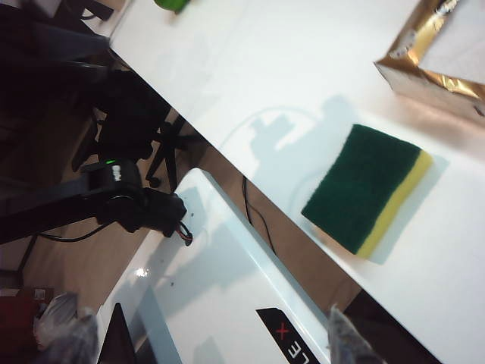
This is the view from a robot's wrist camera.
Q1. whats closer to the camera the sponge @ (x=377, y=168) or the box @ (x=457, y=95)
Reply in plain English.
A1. The nearer to the camera, of the sponge @ (x=377, y=168) and the box @ (x=457, y=95), is the box.

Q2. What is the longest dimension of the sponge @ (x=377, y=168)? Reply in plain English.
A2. Measured along its longest side, the sponge @ (x=377, y=168) is about 10 centimetres.

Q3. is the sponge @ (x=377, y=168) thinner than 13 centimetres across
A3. yes

